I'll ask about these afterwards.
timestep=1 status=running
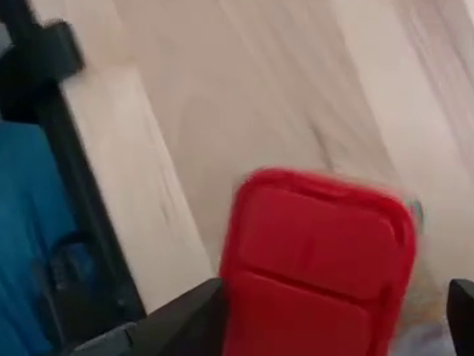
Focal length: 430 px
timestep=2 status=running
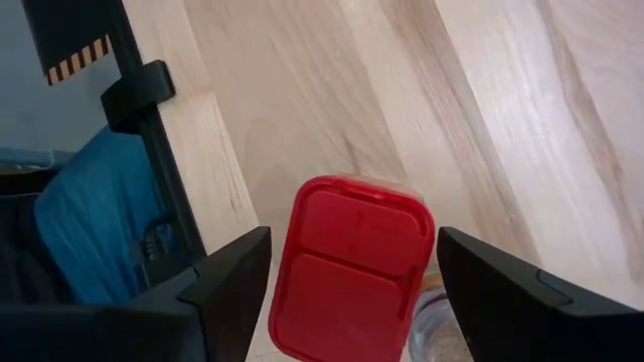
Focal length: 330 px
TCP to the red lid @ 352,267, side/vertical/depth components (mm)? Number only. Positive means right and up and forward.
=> (-1, -9, -5)
